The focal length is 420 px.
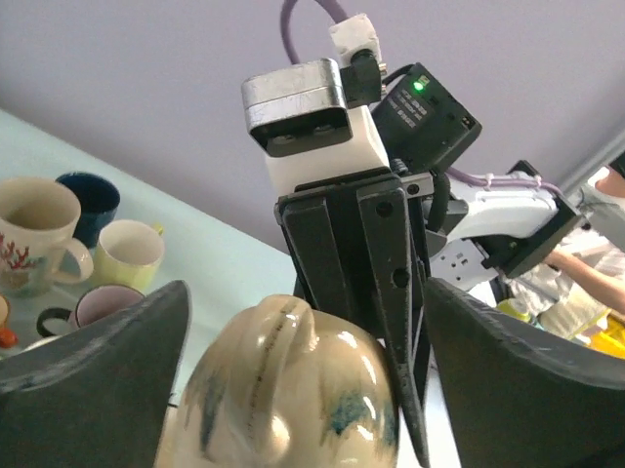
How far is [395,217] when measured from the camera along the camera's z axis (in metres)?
0.19

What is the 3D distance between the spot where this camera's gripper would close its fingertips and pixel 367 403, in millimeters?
57

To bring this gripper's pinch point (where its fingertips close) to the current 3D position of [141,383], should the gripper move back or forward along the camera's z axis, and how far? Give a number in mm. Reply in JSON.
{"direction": "back", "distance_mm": 45}

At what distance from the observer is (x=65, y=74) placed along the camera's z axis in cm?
74.7

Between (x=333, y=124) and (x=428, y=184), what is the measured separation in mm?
57

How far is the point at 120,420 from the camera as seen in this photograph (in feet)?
0.31

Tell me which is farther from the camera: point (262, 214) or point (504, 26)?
point (262, 214)

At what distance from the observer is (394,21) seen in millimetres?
654

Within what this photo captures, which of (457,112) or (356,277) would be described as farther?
(457,112)

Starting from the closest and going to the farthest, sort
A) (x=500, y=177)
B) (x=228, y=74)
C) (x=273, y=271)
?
(x=500, y=177) → (x=228, y=74) → (x=273, y=271)

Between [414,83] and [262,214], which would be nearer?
[414,83]

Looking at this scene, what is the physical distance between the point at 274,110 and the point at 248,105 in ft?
0.04

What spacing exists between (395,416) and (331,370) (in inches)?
1.58

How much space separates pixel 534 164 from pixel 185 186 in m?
0.68

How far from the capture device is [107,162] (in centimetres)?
84.4

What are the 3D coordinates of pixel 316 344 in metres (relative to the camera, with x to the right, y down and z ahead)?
(0.002, 0.045, 0.169)

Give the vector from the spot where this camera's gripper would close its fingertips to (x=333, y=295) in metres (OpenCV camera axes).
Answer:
(0.012, 0.011, 0.049)

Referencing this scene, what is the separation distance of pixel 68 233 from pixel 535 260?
566mm

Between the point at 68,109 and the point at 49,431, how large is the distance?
0.87 m

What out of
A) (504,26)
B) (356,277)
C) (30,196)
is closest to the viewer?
(356,277)

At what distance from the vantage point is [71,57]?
0.73m

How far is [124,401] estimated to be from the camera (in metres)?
0.10

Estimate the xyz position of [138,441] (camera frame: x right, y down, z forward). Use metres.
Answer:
(-0.043, 0.052, 0.103)

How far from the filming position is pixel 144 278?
551mm

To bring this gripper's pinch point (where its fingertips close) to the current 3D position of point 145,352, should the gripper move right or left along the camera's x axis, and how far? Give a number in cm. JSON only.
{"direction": "left", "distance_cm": 4.0}

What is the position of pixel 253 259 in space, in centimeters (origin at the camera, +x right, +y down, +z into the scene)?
(-11.5, 5.1, 81.8)

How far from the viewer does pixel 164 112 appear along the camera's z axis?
77.3cm
